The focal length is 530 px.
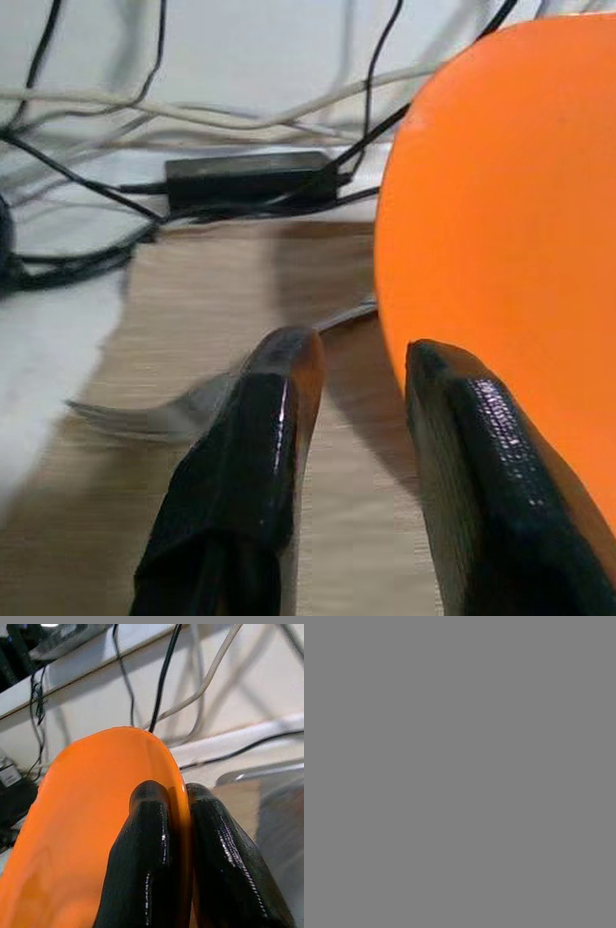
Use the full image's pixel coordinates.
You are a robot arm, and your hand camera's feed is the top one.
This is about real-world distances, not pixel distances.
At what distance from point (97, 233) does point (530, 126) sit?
280 mm

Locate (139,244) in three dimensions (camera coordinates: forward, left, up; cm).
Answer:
(32.7, 10.5, 4.0)

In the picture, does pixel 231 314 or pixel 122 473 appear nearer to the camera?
pixel 122 473

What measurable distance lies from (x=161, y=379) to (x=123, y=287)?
99 millimetres

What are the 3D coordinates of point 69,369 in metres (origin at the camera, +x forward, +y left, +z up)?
(0.238, 0.108, -0.028)

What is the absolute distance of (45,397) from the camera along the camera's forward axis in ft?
0.73

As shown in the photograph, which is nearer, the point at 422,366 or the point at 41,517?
the point at 422,366

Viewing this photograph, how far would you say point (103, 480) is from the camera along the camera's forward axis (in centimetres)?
17.8

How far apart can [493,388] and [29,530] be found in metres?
0.16

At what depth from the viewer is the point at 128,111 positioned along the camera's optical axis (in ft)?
1.36

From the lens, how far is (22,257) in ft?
1.06

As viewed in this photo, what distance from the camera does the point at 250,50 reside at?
0.41 m

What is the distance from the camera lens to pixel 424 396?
85 millimetres

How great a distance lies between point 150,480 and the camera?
177 millimetres

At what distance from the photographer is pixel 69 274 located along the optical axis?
12.06 inches

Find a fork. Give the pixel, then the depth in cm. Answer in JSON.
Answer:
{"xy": [157, 414], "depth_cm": 20.2}

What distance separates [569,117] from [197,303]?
0.19m

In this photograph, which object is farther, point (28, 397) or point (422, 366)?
point (28, 397)
